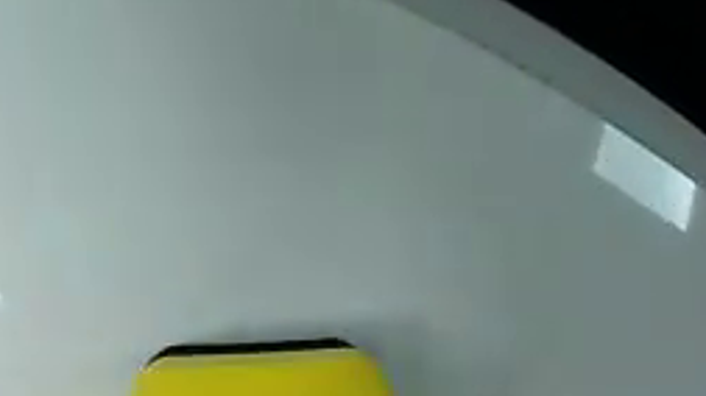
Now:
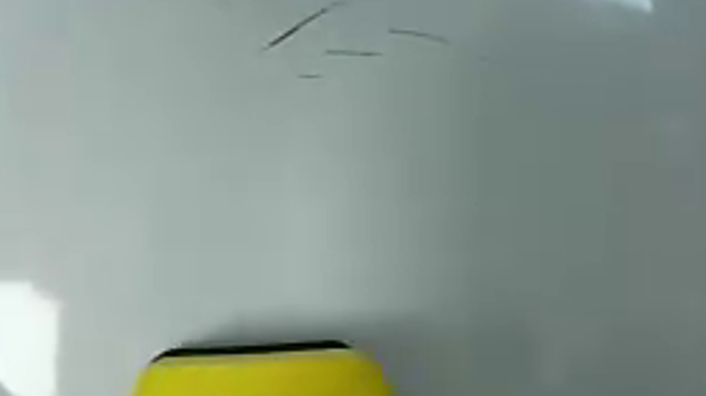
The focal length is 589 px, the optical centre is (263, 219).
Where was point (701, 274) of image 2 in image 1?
out of view
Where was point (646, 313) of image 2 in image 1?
out of view
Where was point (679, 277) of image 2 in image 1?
out of view
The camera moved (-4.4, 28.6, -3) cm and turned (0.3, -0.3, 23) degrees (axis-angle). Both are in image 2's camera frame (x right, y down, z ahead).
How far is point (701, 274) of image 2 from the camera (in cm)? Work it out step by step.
In image 1: out of view, so can't triangulate
Estimated depth ≈ 13.6 cm
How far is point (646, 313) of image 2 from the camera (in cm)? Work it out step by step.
In image 1: out of view, so can't triangulate
Estimated depth ≈ 13.5 cm
